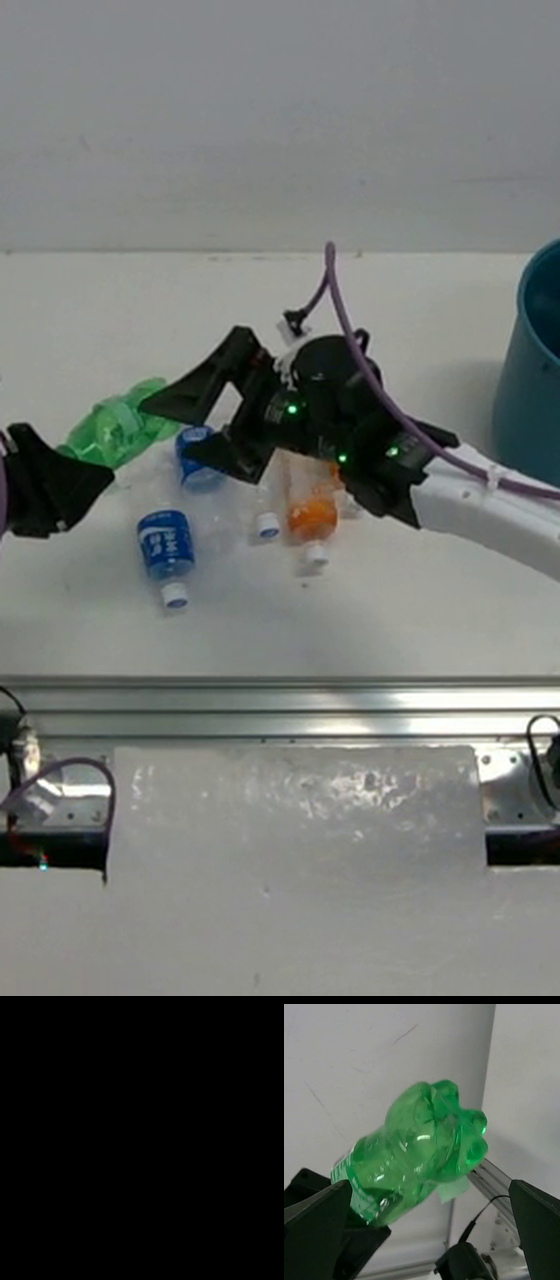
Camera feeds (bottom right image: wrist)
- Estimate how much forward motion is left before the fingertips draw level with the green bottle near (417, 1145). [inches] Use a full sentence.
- Projected onto the approach axis, the distance from the fingertips to the green bottle near (417, 1145) comes to 0.7 inches.
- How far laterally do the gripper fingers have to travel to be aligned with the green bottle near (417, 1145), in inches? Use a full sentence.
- In the left-right direction, the green bottle near (417, 1145) is displaced from the claw by 0.3 inches left.
